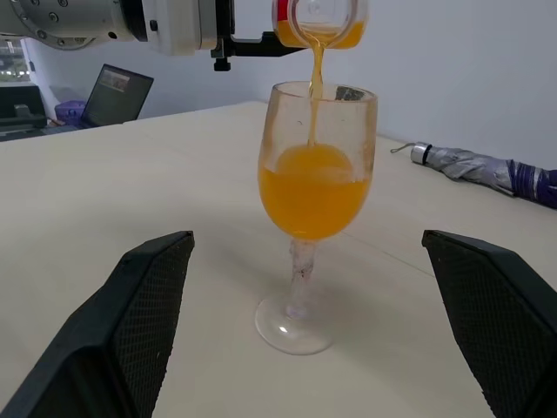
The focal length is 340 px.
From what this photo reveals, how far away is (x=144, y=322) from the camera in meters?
0.07

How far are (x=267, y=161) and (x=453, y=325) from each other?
13.3 cm

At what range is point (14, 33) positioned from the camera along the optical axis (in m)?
0.23

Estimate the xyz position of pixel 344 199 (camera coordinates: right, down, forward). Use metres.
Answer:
(0.038, -0.005, 0.191)

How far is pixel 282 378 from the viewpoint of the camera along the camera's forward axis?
228 millimetres

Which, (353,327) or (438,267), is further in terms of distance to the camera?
(353,327)

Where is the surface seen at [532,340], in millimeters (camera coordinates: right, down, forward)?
(46, 23, 61)

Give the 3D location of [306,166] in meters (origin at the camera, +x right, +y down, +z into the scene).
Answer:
(0.017, -0.023, 0.182)

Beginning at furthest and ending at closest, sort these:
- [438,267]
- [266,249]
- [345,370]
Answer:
1. [266,249]
2. [345,370]
3. [438,267]

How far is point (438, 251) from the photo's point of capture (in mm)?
95

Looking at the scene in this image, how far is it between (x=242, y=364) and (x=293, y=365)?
36 millimetres

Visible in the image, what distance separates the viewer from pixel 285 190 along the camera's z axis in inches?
7.55

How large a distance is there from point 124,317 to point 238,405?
7.10 inches

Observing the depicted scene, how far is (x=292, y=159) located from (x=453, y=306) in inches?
4.55

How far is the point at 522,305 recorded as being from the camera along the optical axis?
0.206ft

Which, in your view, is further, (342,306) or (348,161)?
(342,306)

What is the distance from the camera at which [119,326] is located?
5.8 centimetres

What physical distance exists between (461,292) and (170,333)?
71mm

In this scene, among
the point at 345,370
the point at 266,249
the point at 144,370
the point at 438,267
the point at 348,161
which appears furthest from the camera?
the point at 266,249

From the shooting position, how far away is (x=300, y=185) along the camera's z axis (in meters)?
0.19

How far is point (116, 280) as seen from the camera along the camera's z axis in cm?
6.7

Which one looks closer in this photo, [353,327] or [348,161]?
[348,161]

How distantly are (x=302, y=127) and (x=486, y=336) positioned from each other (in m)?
0.13
